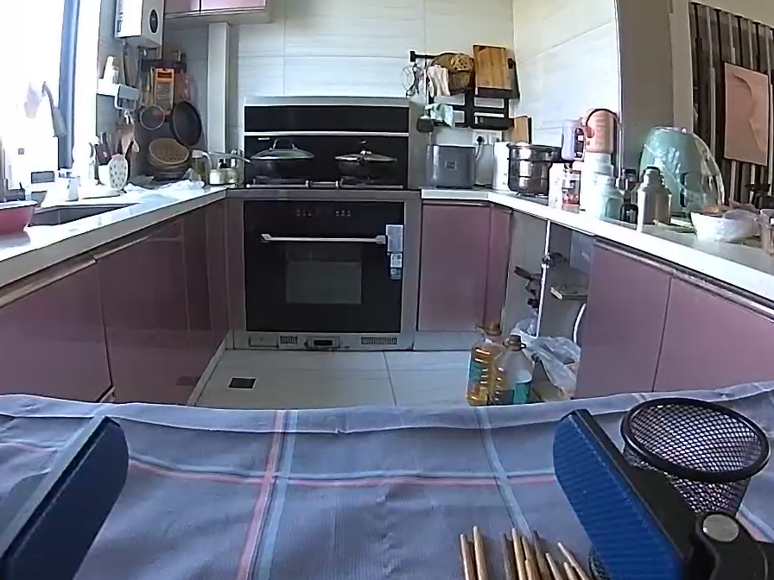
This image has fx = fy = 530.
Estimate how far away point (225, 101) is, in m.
2.867
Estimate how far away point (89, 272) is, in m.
1.063
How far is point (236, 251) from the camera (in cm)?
252.1
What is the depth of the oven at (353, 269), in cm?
255.1
